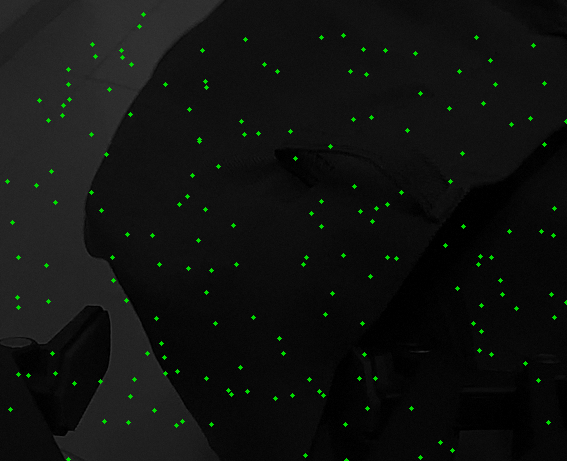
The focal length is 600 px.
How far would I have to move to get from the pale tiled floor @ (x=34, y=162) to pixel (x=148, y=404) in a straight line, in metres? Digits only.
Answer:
0.60
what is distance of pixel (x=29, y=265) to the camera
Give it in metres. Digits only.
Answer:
1.01
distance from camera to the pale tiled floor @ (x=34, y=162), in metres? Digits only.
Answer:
1.17
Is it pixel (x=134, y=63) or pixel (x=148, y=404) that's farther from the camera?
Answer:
pixel (x=134, y=63)
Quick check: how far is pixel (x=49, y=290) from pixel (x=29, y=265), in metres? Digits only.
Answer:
0.07
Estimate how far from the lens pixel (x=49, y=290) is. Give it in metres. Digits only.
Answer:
0.99
